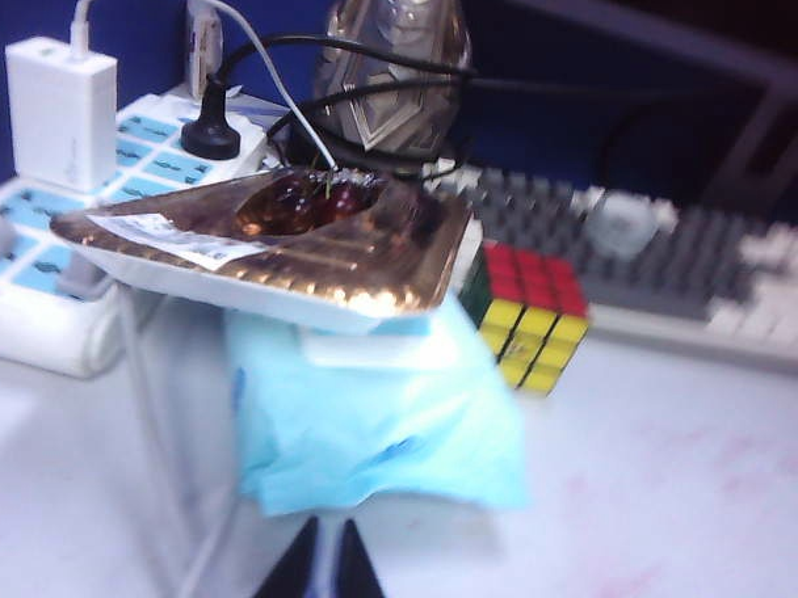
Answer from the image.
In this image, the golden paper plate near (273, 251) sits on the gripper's left.
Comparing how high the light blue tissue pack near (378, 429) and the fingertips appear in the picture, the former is higher.
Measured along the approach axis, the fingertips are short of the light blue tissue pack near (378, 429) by 11.0 cm.
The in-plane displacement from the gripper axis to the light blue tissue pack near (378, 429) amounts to 0.4 cm right and 8.1 cm down.
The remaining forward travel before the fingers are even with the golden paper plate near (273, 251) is 12.9 cm.
